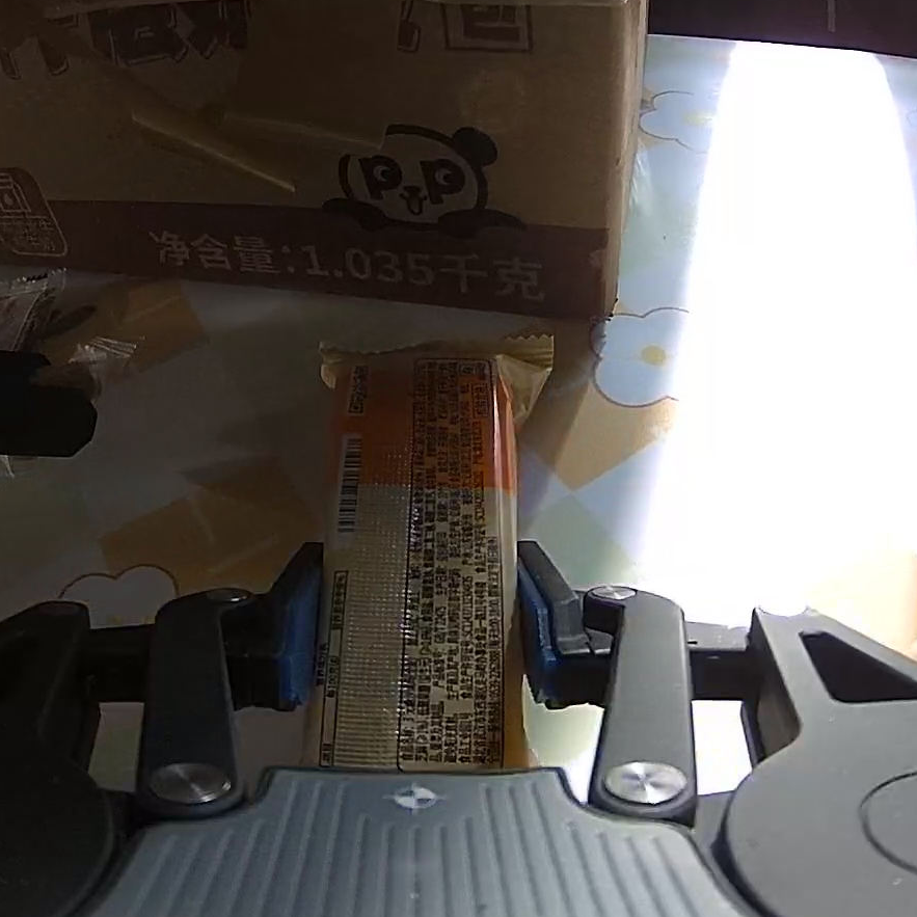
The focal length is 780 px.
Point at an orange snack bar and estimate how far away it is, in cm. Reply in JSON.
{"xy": [419, 685], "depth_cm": 11.1}
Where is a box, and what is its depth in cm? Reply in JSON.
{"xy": [487, 198], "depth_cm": 19.5}
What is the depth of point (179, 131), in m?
0.206
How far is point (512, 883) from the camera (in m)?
0.046
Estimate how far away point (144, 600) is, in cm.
17.9
